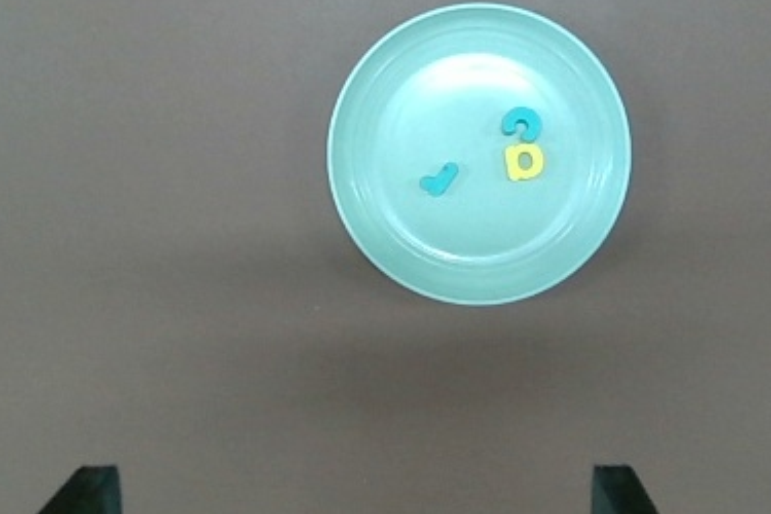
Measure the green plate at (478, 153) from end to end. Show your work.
Actual size ≈ 19.7 cm
Opposite edges: (327, 154), (630, 154)
Apparent size = 630 - 327 = 303 px
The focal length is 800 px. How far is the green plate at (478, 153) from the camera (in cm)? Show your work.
Distance from the camera = focal length * actual size / apparent size = 800 * 19.7 / 303 = 52.0 cm
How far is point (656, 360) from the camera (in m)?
0.554
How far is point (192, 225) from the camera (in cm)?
55.9
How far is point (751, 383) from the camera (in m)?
0.552
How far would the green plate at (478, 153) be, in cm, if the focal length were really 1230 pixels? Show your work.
Distance from the camera = focal length * actual size / apparent size = 1230 * 19.7 / 303 = 80.0 cm
